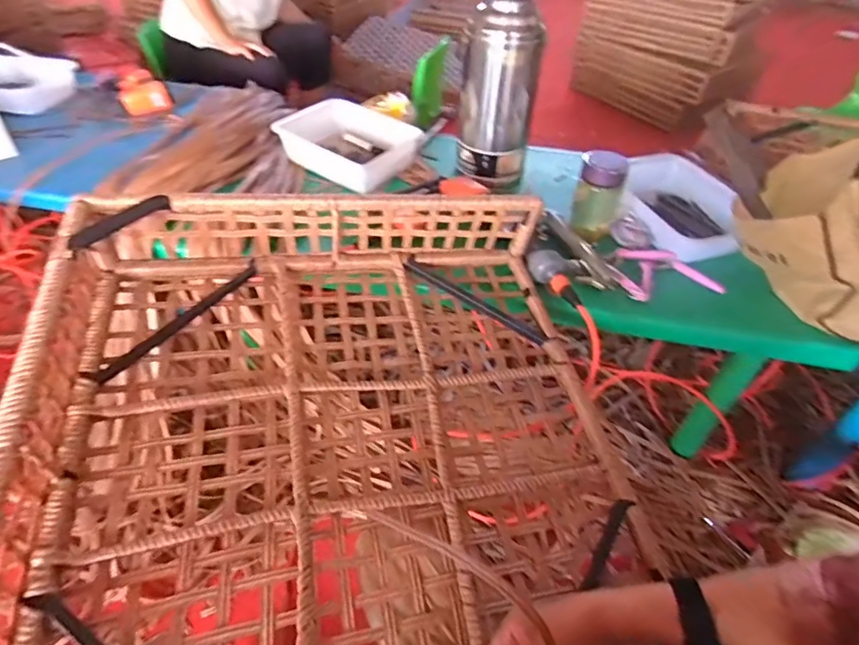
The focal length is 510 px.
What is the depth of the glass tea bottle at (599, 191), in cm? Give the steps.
Opposite edges: (609, 151), (588, 242)
Actual span across the view ≈ 17.2 cm
Span in the image = √((609 - 588)² + (242 - 151)²) = 93 px
Distance from the camera = focal length · actual span / span in the image = 510 · 17.2 / 93 = 94.3 cm
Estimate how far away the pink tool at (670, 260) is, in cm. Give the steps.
Opposite edges: (617, 282), (723, 286)
Actual span across the view ≈ 19.0 cm
Span in the image = √((723 - 617)² + (286 - 282)²) = 106 px
Distance from the camera = focal length · actual span / span in the image = 510 · 19.0 / 106 = 91.4 cm
